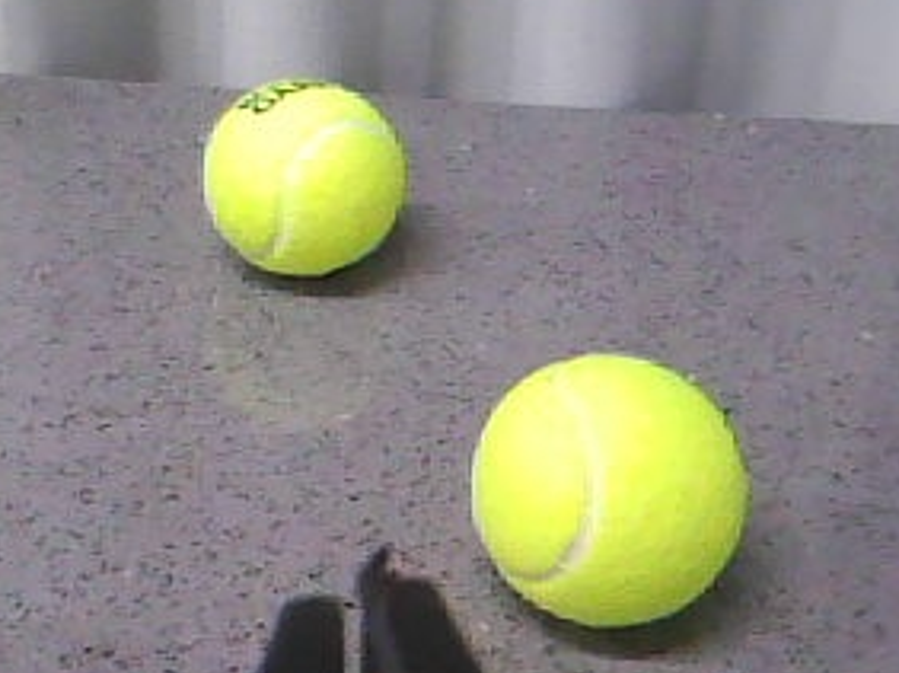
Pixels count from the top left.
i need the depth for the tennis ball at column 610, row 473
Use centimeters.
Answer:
Somewhere near 36.6 cm.
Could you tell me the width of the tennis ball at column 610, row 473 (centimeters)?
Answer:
I'd put it at 6.6 cm.
